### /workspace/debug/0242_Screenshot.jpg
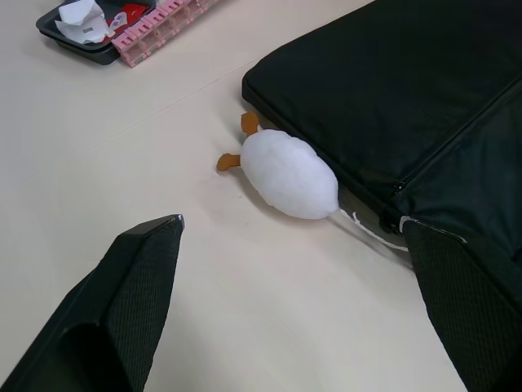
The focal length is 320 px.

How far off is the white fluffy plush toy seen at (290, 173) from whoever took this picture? I'd say 25.5 centimeters.
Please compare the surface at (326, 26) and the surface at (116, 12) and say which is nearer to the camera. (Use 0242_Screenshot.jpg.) The surface at (326, 26) sits closer.
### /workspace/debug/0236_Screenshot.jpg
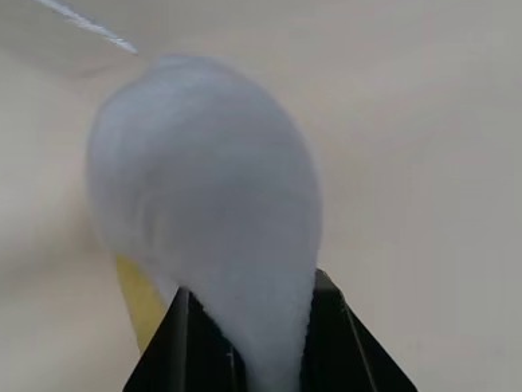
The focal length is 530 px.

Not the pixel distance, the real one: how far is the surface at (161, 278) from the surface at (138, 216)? I get 1.2 centimeters.
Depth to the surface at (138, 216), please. It's 9.1 centimeters away.
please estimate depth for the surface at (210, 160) It's roughly 8.4 centimeters from the lens.
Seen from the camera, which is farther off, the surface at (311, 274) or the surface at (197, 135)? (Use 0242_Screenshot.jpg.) That's the surface at (197, 135).
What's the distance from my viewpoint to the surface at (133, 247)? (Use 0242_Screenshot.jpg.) Estimated at 7.2 centimeters.
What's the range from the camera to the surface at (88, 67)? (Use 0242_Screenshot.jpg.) Estimated at 42.4 centimeters.
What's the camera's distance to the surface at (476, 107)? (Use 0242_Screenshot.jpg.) Approximately 26.9 centimeters.
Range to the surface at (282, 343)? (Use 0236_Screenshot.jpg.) 6.6 centimeters, roughly.
